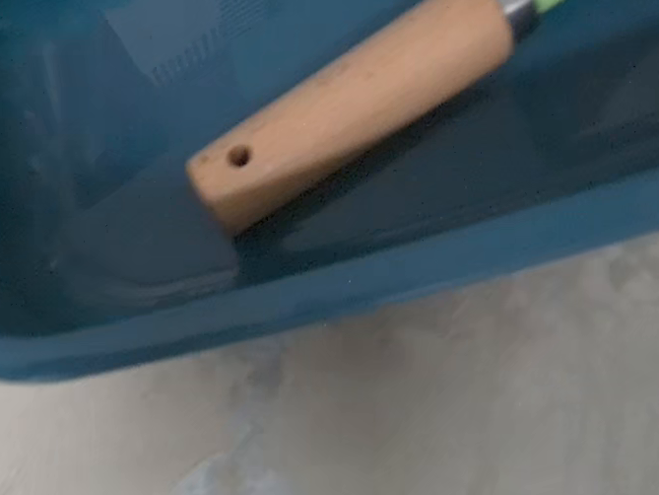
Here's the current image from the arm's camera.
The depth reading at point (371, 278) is 10.8 centimeters.
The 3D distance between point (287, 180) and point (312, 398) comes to 5.3 centimeters.
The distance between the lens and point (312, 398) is 17.6 centimeters.
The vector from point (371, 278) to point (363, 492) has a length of 8.1 centimeters.
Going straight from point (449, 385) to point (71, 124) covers 12.6 centimeters.
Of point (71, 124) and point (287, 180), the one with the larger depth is point (71, 124).
